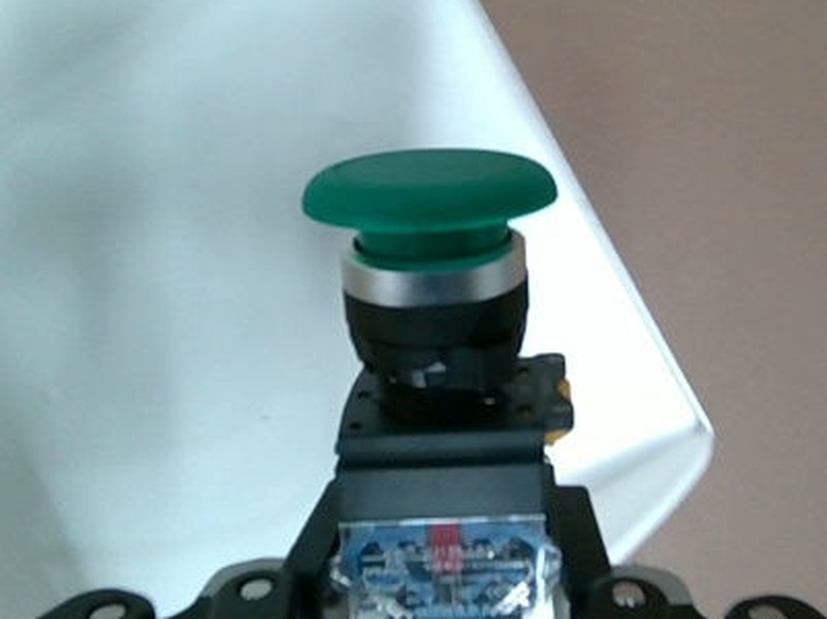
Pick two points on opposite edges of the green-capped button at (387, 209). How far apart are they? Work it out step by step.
True size: about 3.6 cm
Edges: (304, 209), (539, 209)
Apparent size = 539 - 304 = 235 px
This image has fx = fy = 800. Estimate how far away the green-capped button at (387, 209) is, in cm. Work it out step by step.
Depth = focal length * true size / apparent size = 800 * 3.6 / 235 = 12.3 cm
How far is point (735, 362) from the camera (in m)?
0.357
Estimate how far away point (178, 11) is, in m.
0.285
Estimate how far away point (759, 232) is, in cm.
35.8
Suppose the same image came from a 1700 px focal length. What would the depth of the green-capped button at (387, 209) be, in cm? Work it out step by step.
Depth = focal length * true size / apparent size = 1700 * 3.6 / 235 = 26.0 cm
